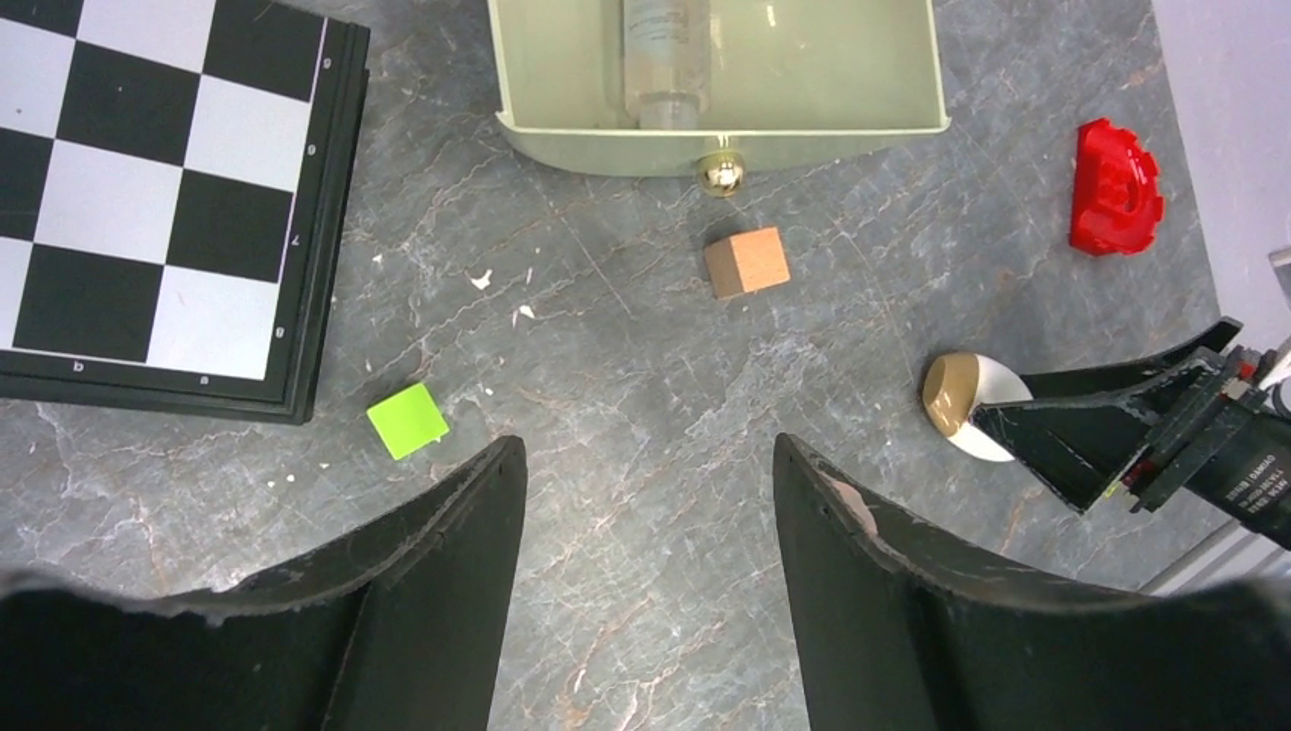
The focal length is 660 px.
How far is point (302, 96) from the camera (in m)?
0.25
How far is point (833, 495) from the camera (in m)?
0.10
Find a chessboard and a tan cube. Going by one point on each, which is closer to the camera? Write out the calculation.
Chessboard: at (181, 102), depth ≈ 23.1 cm
Tan cube: at (746, 258), depth ≈ 33.4 cm
Comparison: 23.1 < 33.4
Closer: chessboard
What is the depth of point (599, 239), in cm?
33.4
